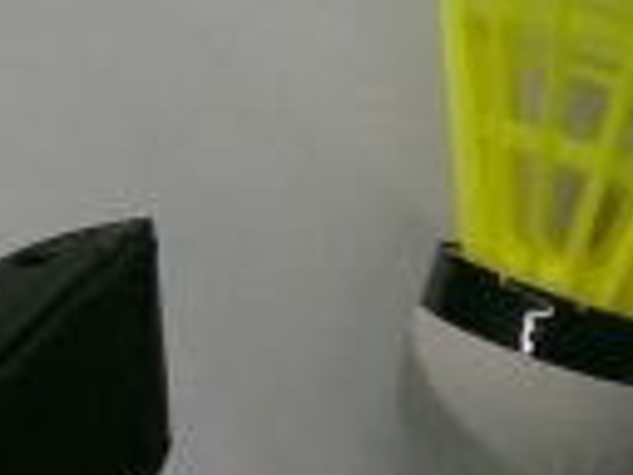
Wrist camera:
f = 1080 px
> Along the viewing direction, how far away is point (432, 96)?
Its depth is about 13.4 centimeters.
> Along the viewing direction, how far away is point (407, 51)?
Its depth is about 13.6 centimeters.
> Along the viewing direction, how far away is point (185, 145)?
Its depth is about 14.4 centimeters.
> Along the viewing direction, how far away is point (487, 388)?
Its depth is about 9.8 centimeters.
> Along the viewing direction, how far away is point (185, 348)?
Its depth is about 13.6 centimeters.
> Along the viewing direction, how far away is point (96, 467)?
Its depth is about 8.2 centimeters.
